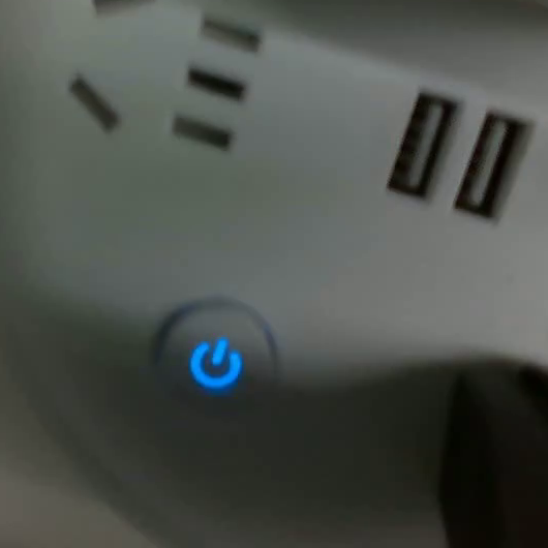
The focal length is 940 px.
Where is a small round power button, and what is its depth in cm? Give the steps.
Position in the image: (212, 339)
Opposite edges: (155, 348), (274, 348)
Size in the image = 274 - 155 = 119 px
Actual size ≈ 1.5 cm
Distance = focal length * actual size / size in the image = 940 * 1.5 / 119 = 11.8 cm
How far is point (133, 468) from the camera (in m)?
0.127
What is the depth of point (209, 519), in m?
0.128
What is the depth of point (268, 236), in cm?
12.0
